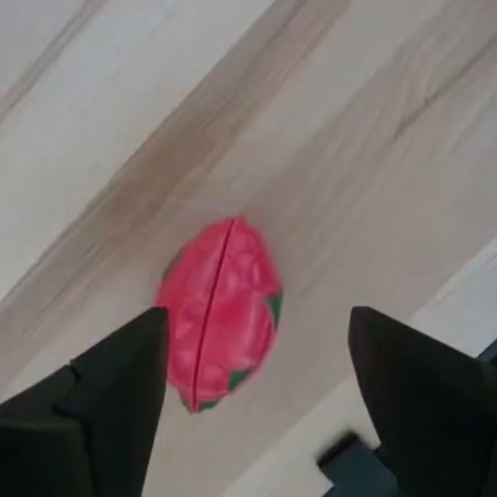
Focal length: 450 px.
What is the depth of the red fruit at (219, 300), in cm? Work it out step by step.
Real span ≈ 5.7 cm
Opposite edges: (208, 227), (233, 388)
Span in the image = sqrt((233 - 208)^2 + (388 - 227)^2) = 163 px
Depth = focal length * real span / span in the image = 450 * 5.7 / 163 = 15.7 cm
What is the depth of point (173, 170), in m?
0.176
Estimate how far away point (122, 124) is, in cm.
16.9
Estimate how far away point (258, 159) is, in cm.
17.9
